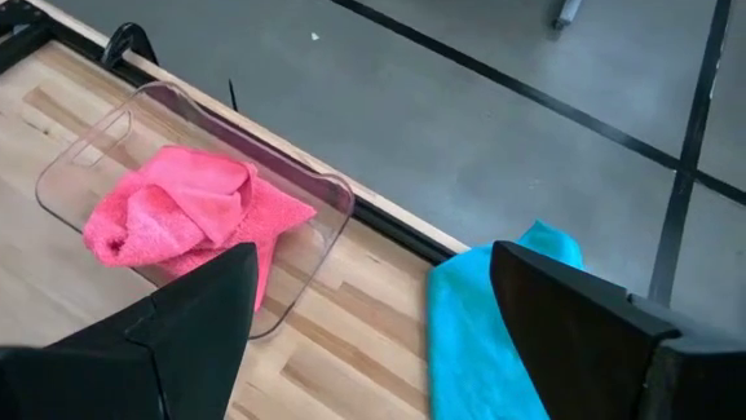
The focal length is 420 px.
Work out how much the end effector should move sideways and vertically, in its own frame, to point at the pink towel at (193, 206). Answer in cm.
Left: 15.4 centimetres and down: 10.5 centimetres.
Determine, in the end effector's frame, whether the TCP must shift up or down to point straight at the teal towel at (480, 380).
Down.
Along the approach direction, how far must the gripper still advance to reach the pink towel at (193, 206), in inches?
11.1 inches.
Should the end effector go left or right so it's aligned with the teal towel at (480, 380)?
Right.
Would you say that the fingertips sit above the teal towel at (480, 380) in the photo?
Yes.
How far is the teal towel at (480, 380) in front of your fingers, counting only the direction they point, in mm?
228 millimetres.
